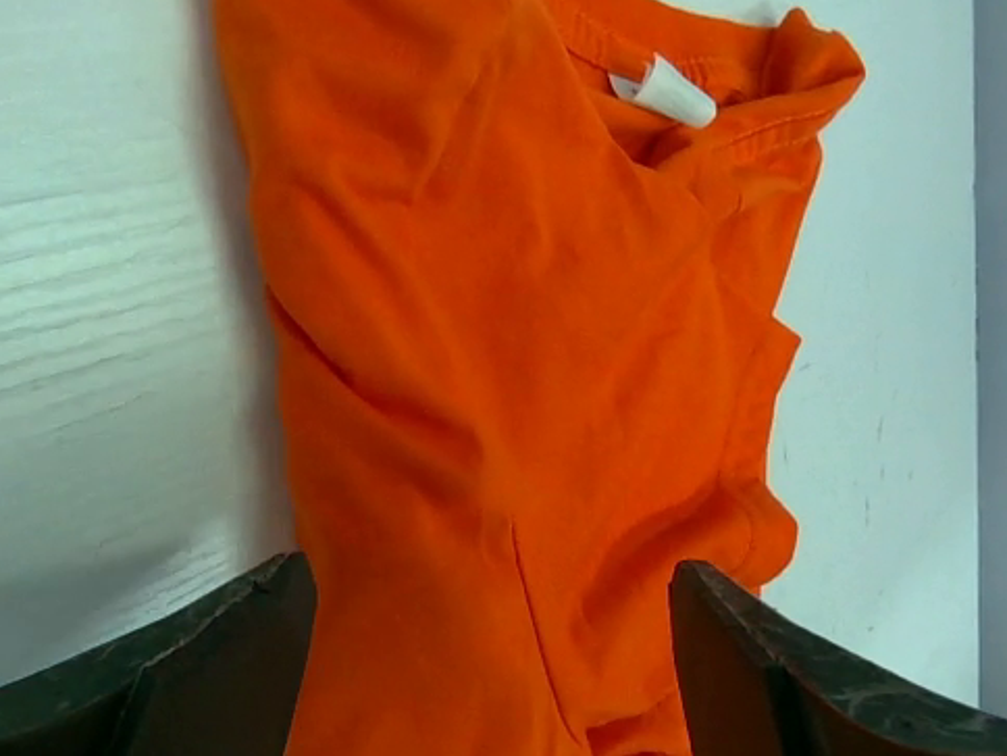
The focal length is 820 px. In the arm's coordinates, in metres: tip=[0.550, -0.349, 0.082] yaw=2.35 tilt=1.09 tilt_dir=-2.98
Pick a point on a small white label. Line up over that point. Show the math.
Small white label: at (668, 92)
Spot straight below the gripper: (346, 551)
Gap right in the picture ~ 0.110 m
Gap up in the picture ~ 0.125 m
Picture right, in the arm's axes = (cos(yaw), sin(yaw)) = (cos(2.35), sin(2.35)) = (-0.703, 0.711)
Picture up, in the arm's axes = (-sin(yaw), cos(yaw)) = (-0.711, -0.703)
Move = gap right * picture right + gap up * picture up = 0.110 * (-0.703, 0.711) + 0.125 * (-0.711, -0.703) = (-0.166, -0.010) m
Target = tip + move = (0.550, -0.349) + (-0.166, -0.010) = (0.384, -0.359) m
Length of the move = sqrt((-0.166)**2 + (-0.010)**2) = 0.166 m
Already lined up (within 0.02 m)? 0.166 >= 0.02, so no
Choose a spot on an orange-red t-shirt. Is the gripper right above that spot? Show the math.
Orange-red t-shirt: at (525, 269)
Spot straight below the gripper: (346, 551)
Gap right in the picture ~ 0.053 m
Gap up in the picture ~ 0.066 m
Picture right, in the arm's axes = (cos(yaw), sin(yaw)) = (cos(2.35), sin(2.35)) = (-0.703, 0.711)
Picture up, in the arm's axes = (-sin(yaw), cos(yaw)) = (-0.711, -0.703)
Move = gap right * picture right + gap up * picture up = 0.053 * (-0.703, 0.711) + 0.066 * (-0.711, -0.703) = (-0.084, -0.009) m
Target = tip + move = (0.550, -0.349) + (-0.084, -0.009) = (0.466, -0.358) m
Length of the move = sqrt((-0.084)**2 + (-0.009)**2) = 0.084 m
Lined up (within 0.02 m)? 0.084 >= 0.02, so no
